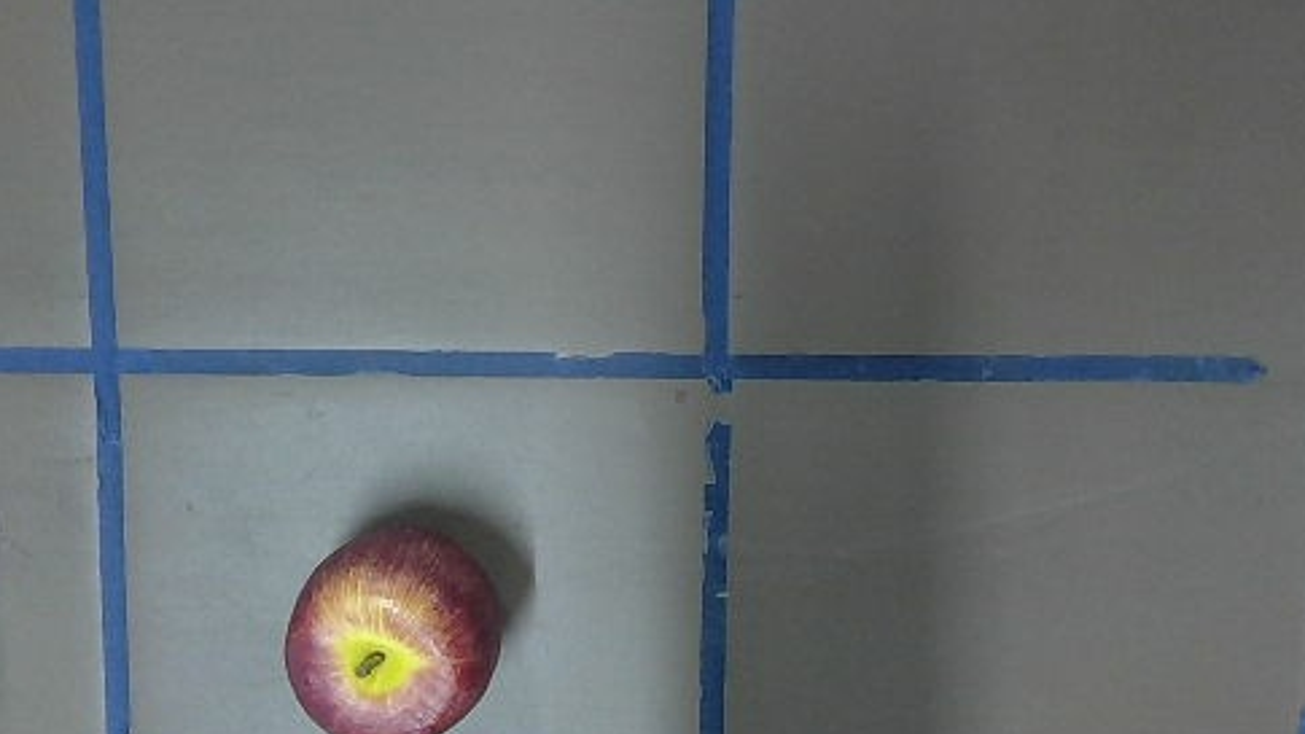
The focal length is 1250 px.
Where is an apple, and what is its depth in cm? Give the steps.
Pixel: (396, 617)
Edges: (313, 719), (473, 559)
Apparent size = sqrt((473 - 313)^2 + (719 - 559)^2) = 226 px
Actual size: about 8.1 cm
Depth = focal length * actual size / apparent size = 1250 * 8.1 / 226 = 44.8 cm
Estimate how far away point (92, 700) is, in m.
0.509
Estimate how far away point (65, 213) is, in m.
0.483
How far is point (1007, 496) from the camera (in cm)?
49.0
